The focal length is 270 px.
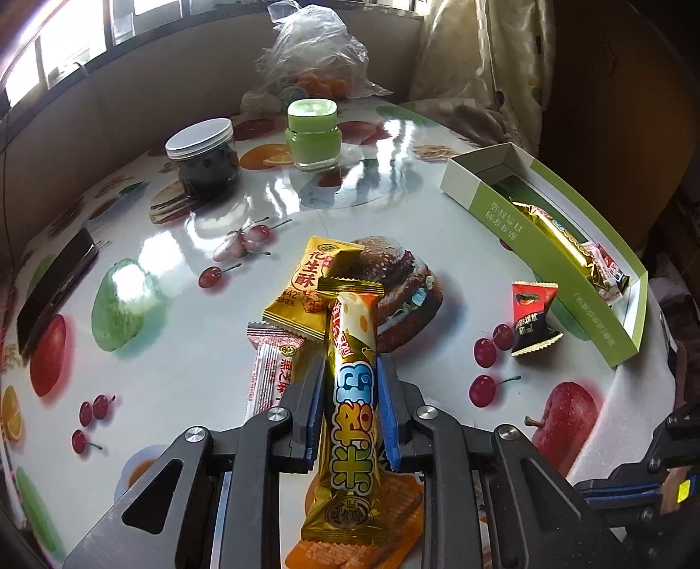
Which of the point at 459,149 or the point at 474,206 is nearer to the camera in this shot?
the point at 474,206

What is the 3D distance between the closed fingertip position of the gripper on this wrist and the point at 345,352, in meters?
0.020

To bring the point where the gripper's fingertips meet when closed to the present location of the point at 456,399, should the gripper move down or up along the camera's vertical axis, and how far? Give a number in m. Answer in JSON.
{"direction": "down", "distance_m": 0.026}

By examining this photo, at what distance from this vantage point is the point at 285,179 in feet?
0.790

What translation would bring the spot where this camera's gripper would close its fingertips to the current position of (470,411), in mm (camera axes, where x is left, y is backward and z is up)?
(-71, -3, -33)

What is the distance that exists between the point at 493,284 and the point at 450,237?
0.173 ft

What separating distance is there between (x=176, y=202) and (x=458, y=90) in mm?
706

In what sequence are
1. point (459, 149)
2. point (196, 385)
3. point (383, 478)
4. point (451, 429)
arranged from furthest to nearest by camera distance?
point (459, 149)
point (196, 385)
point (383, 478)
point (451, 429)

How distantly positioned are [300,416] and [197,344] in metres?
0.105

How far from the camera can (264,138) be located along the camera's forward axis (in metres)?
0.294

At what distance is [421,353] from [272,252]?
0.406 ft

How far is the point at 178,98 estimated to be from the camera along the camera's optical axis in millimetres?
300

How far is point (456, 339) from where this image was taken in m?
0.157

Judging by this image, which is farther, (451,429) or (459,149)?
(459,149)

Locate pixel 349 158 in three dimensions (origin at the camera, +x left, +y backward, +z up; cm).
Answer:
(-0.2, -26.5, 14.6)

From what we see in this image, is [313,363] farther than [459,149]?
No

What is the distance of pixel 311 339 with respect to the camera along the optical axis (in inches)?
5.67

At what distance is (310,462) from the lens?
67mm

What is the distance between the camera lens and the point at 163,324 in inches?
6.02

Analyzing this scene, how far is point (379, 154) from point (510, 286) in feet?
0.654

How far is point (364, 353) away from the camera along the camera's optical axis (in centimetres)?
11.4

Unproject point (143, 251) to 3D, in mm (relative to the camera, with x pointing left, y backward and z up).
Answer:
(182, -187, 38)

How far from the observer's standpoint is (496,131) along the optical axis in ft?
1.651

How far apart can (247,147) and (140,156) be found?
0.223 m

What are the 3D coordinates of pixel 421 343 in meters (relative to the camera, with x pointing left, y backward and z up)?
(-0.044, -0.156, -0.030)

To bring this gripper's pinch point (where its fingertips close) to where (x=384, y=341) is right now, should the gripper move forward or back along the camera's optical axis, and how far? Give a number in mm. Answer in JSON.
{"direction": "forward", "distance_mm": 25}

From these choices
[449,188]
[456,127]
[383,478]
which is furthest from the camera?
[456,127]
